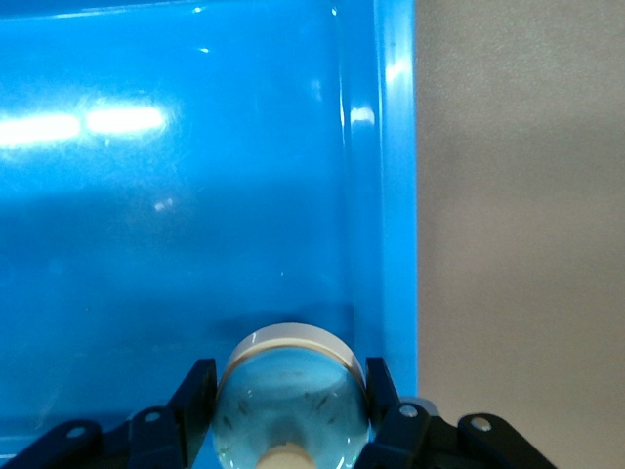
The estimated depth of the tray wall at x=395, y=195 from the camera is 0.143 metres.
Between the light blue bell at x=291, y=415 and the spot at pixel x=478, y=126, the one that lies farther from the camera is the spot at pixel x=478, y=126.
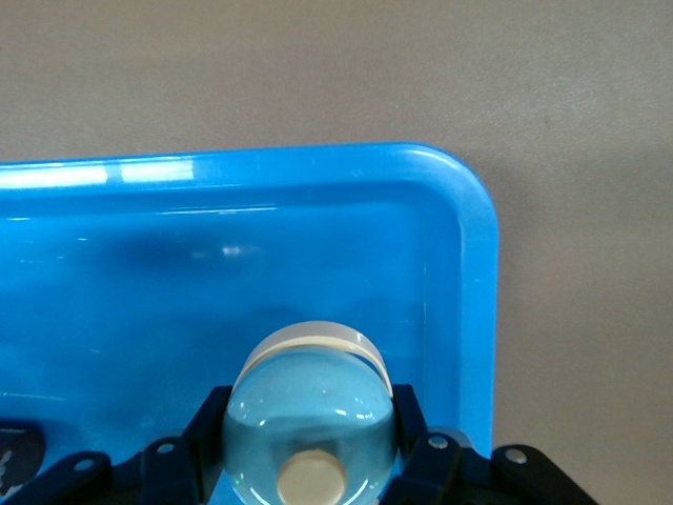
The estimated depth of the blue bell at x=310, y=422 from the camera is 0.115 metres.
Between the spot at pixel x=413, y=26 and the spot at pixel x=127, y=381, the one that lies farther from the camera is the spot at pixel x=127, y=381.
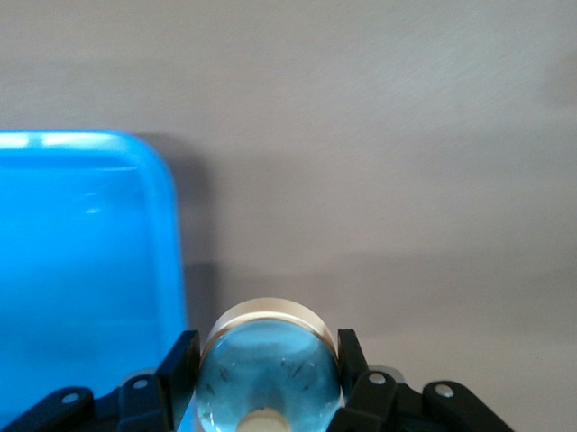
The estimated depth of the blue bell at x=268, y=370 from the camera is 0.125 metres.
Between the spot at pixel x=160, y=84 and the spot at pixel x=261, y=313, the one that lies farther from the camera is the spot at pixel x=160, y=84.
